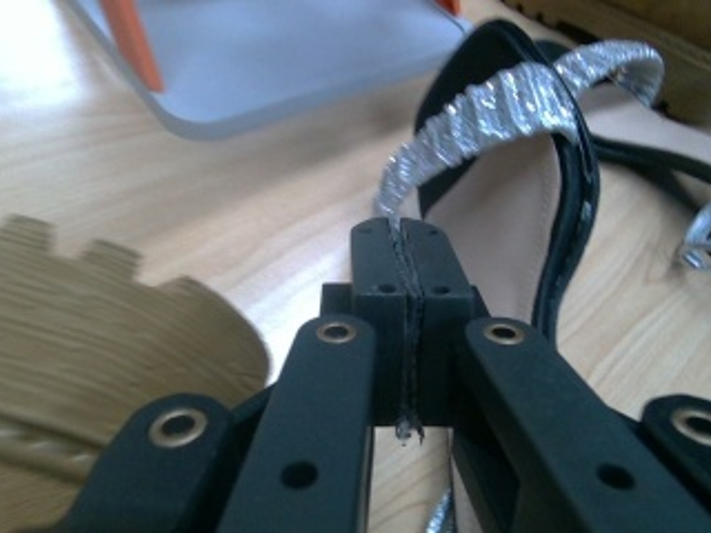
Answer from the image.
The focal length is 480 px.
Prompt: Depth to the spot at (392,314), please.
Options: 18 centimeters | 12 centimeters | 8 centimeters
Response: 8 centimeters

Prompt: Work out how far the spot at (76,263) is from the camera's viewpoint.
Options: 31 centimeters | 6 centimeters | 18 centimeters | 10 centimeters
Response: 10 centimeters

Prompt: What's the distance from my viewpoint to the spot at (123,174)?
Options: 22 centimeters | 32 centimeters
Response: 22 centimeters

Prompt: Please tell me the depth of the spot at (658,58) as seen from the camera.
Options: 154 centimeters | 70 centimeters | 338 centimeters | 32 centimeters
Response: 32 centimeters

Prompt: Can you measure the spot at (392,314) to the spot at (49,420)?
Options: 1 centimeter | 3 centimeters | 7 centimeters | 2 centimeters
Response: 7 centimeters

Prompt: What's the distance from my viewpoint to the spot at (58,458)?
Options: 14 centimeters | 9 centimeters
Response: 9 centimeters

